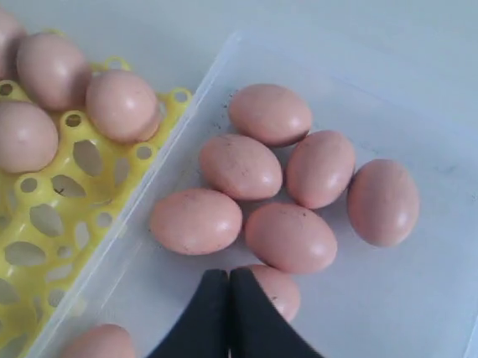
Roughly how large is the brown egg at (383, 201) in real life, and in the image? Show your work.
Actual span ≈ 5.6 cm
Endpoints: (383, 159), (383, 246)
Span in pixels = 246 − 159 = 87 px
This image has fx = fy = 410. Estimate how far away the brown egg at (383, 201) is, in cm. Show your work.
Distance = focal length × actual span / span in pixels = 410 × 5.6 / 87 = 26.4 cm
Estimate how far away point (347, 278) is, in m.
0.284
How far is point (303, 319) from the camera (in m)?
0.274
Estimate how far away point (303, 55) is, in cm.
33.6
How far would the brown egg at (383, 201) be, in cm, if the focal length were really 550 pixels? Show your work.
Distance = focal length × actual span / span in pixels = 550 × 5.6 / 87 = 35.4 cm
